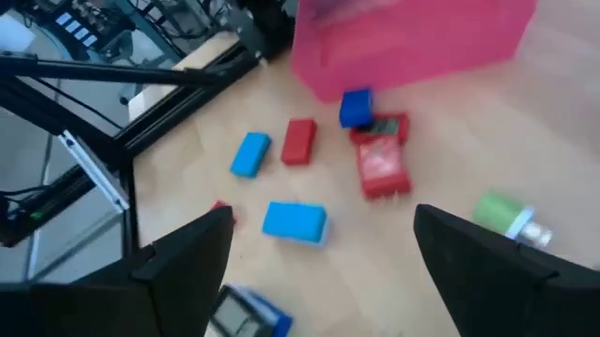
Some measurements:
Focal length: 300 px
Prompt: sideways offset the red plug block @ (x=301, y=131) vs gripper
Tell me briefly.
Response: The left/right gap between the gripper fingers and the red plug block @ (x=301, y=131) measures 1.0cm left.

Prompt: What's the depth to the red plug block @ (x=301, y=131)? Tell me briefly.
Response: The camera is separated from the red plug block @ (x=301, y=131) by 38.0cm.

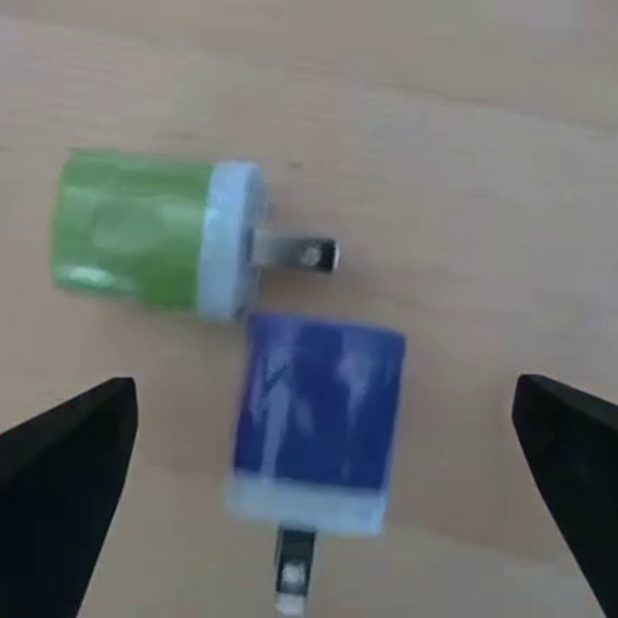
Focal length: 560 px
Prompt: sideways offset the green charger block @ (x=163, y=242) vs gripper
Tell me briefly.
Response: The left/right gap between the gripper fingers and the green charger block @ (x=163, y=242) measures 3.1cm left.

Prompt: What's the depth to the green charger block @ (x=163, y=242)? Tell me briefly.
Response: The camera is separated from the green charger block @ (x=163, y=242) by 9.4cm.

